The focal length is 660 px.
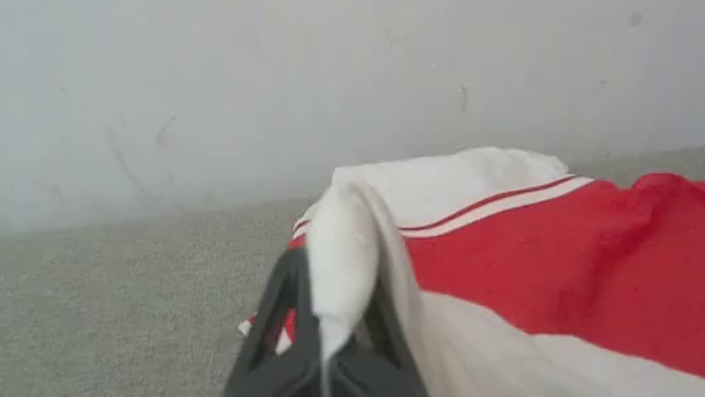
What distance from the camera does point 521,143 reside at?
20.98 inches

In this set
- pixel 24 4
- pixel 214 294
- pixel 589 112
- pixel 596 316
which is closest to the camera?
pixel 596 316

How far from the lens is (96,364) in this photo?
0.912ft

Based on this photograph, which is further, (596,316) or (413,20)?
(413,20)

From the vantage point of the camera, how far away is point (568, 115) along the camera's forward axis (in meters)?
0.522

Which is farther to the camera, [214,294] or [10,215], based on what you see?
[10,215]

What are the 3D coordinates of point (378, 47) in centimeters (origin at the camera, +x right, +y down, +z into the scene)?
(1.8, -10.8, 47.3)

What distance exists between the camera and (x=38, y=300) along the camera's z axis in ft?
1.063

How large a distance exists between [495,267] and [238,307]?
115 mm

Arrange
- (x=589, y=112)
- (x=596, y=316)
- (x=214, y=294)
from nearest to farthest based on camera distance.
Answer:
(x=596, y=316)
(x=214, y=294)
(x=589, y=112)

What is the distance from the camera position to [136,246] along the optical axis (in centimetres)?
36.7

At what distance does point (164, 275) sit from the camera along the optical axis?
333 millimetres

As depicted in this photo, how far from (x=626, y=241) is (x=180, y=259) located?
219mm

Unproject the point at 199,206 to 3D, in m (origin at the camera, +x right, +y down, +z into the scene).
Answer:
(-0.126, 0.007, 0.540)

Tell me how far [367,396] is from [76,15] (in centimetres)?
43.7

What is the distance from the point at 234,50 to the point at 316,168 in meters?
0.117

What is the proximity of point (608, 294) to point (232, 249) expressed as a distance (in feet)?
0.608

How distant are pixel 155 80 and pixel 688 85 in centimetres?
40.9

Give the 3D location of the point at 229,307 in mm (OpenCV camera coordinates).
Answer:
(-56, 49, 299)

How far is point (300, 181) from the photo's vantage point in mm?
535

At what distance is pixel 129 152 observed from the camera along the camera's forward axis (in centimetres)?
50.6

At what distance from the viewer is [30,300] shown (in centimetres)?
32.5

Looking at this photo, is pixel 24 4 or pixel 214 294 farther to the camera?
pixel 24 4
